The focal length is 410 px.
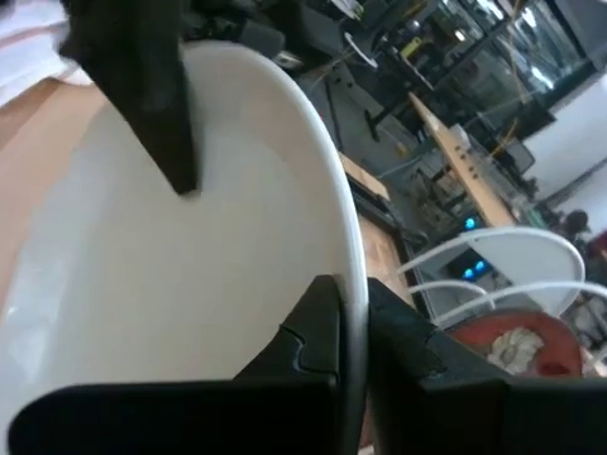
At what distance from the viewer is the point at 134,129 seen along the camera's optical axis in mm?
166

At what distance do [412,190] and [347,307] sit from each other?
167.24 inches

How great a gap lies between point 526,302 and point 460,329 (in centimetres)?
6.5

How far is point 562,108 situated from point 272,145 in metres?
4.545

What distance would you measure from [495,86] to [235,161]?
4.473 meters

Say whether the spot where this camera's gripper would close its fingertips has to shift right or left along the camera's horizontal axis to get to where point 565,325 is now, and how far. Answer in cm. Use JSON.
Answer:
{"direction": "right", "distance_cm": 19.4}

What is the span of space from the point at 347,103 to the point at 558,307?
14.101 ft

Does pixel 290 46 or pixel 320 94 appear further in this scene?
pixel 320 94

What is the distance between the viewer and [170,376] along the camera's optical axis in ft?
0.509

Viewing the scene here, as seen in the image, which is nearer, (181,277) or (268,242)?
(268,242)

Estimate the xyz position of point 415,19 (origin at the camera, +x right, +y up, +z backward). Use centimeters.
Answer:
(109.6, 203.6, -396.1)

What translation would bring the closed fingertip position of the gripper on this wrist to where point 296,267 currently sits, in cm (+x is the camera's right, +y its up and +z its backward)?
(-1.7, 0.6, -1.6)

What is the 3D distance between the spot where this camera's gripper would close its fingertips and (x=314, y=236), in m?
0.022

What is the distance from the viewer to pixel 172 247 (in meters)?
0.168

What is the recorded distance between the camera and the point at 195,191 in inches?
6.47

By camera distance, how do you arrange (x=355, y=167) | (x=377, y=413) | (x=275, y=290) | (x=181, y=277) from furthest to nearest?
(x=355, y=167) > (x=181, y=277) > (x=275, y=290) > (x=377, y=413)

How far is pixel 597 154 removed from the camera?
12.532 ft

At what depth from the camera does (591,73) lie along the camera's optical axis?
367.5 cm

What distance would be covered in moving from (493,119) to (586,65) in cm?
92.9

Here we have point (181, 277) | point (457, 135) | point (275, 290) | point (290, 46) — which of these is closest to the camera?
point (275, 290)

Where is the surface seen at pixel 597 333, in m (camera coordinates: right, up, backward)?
(3.735, -1.343, -5.053)

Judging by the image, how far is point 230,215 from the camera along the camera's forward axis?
0.150 metres

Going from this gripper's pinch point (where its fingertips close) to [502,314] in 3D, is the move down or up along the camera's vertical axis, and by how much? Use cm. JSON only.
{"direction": "down", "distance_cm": 4.8}

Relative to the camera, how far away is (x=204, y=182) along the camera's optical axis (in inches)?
6.34

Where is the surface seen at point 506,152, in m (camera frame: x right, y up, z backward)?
(1.946, 0.722, -3.860)

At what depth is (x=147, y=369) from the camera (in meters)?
0.162

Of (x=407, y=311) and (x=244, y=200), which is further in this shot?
(x=244, y=200)
